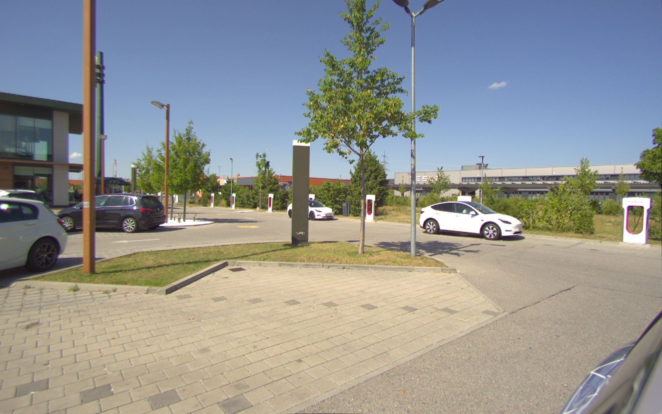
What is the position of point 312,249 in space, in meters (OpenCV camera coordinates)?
(-0.38, 1.24, 9.45)

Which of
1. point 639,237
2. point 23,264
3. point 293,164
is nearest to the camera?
point 23,264

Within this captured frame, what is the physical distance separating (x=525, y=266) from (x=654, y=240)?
35.1ft

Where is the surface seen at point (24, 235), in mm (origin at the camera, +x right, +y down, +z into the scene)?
(-5582, 582, 6334)

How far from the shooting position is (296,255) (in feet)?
27.5

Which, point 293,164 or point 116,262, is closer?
point 116,262

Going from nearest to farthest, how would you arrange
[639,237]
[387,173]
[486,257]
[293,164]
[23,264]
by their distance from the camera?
[23,264] < [486,257] < [293,164] < [639,237] < [387,173]

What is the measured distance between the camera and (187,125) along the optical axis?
18240 millimetres

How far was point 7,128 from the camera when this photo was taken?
97.5 ft

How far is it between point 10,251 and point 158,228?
9.85 meters

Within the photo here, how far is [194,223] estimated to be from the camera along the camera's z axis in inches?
692

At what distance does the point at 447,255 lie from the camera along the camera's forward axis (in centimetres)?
934

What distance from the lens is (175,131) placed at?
19.5 metres

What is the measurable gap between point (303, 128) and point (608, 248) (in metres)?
11.9

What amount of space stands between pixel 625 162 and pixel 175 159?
76416mm

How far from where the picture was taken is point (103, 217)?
543 inches

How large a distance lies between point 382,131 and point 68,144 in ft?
116

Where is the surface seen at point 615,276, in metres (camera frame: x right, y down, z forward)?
(6.01, 1.46, 7.12)

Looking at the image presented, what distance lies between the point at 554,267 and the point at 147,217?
549 inches

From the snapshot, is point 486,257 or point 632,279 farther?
point 486,257

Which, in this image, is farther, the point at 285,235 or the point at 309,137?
the point at 285,235

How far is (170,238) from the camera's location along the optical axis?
1193cm

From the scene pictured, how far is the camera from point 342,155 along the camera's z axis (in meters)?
8.70
